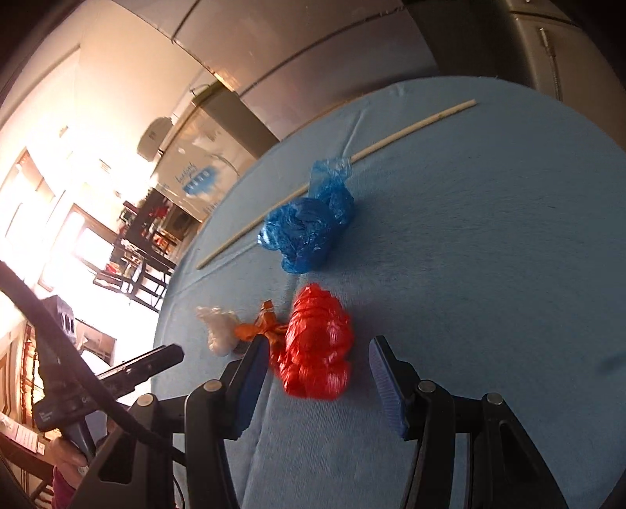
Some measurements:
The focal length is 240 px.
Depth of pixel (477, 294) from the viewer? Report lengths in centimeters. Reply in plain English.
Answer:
In camera coordinates, pixel (477, 294) has a depth of 14 cm.
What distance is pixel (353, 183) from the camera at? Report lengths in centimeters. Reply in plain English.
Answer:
Along the camera's viewing axis, pixel (353, 183) is 28 cm out.
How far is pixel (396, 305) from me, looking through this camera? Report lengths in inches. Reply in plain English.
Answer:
The camera is separated from pixel (396, 305) by 7 in.
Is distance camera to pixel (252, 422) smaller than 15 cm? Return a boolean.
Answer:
False
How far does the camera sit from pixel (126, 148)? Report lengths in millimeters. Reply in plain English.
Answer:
The distance from the camera to pixel (126, 148) is 2037 mm.
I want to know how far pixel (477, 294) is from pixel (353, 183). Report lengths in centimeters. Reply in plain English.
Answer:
Taking depth into account, pixel (477, 294) and pixel (353, 183) are 20 cm apart.
